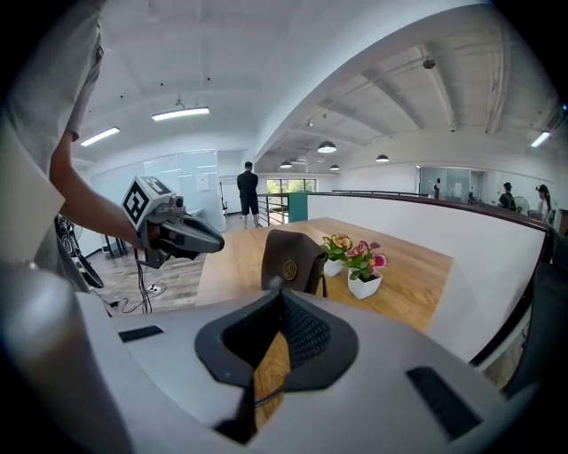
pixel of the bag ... (x=292, y=260)
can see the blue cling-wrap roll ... 0
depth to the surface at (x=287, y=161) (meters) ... 5.45
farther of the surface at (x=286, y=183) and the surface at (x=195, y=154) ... surface at (x=286, y=183)
